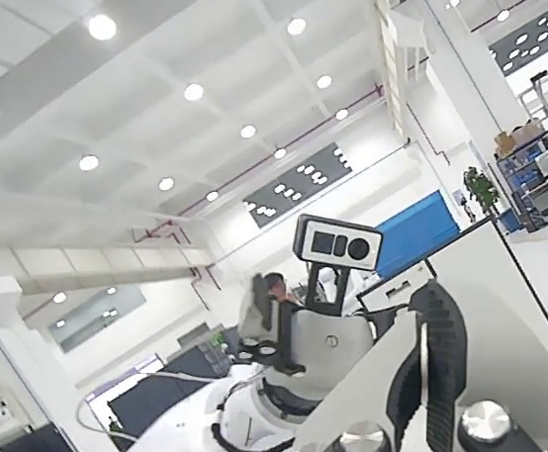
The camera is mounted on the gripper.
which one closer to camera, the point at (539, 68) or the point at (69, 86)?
point at (69, 86)
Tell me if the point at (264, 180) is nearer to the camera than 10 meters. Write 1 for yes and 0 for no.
1
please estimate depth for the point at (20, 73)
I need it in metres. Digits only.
4.2
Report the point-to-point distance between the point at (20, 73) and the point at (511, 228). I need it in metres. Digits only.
5.7
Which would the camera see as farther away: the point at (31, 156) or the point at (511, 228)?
point at (511, 228)
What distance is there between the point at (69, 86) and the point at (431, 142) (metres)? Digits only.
4.2
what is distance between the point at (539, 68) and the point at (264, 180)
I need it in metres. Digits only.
4.1
